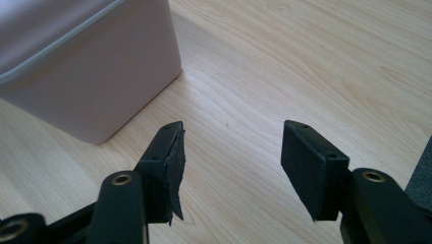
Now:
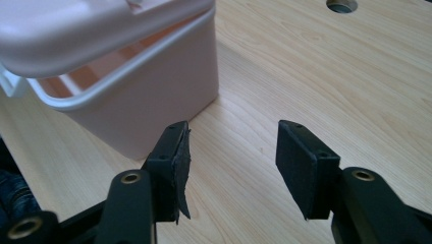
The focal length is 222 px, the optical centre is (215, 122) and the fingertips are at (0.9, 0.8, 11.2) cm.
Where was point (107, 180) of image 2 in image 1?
[66, 169]
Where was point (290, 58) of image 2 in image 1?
[255, 30]
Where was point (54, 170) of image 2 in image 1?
[3, 162]
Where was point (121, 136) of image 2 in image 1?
[72, 118]
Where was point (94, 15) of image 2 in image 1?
out of view
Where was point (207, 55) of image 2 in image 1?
[160, 25]
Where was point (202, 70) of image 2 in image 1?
[157, 43]
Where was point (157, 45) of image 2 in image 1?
[96, 10]
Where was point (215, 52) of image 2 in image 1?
[171, 22]
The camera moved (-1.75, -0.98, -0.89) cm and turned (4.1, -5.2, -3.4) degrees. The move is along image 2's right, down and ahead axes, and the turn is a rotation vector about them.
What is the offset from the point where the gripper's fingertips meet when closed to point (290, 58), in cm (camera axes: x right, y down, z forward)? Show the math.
Match in image 1: (255, 30)
Lens distortion: small
Corrected for the turn = (255, 30) rotated by (-4.1, 5.2, 3.4) degrees = (280, 49)
Shift in x = 280 - 290 = -10 px
Pixels from centre = 280 - 215 = 65 px
Depth = (focal length * move right - pixels from centre * move ahead) / shift = (222 * (-1.75) - 65 * (-0.89)) / (-10) = (-388.5 - (-57.85)) / (-10) = -330.65 / (-10) = 33.1 cm
Right of the camera ≈ 11.3 cm
Down from the camera ≈ -9.6 cm
Offset = (right, down, depth) - fingertips = (11.3, -9.6, 33.1) - (0.9, 0.8, 11.2) = (10.4, -10.4, 21.9) cm
Is that point where the fingertips would close? no
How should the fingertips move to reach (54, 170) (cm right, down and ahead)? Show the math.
Match in image 1: (3, 162)
Lens distortion: small
Corrected for the turn = (3, 162) rotated by (-4.1, 5.2, 3.4) degrees = (34, 164)
Shift in x = 34 - 54 = -20 px
Pixels from centre = 34 - 215 = -181 px
Depth = (focal length * move right - pixels from centre * move ahead) / shift = (222 * (-1.75) - (-181) * (-0.89)) / (-20) = (-388.5 - 161.09) / (-20) = -549.59 / (-20) = 27.5 cm
Right of the camera ≈ -20.2 cm
Down from the camera ≈ 6.0 cm
Offset = (right, down, depth) - fingertips = (-20.2, 6.0, 27.5) - (0.9, 0.8, 11.2) = (-21.1, 5.2, 16.3) cm
Is that point where the fingertips would close? no
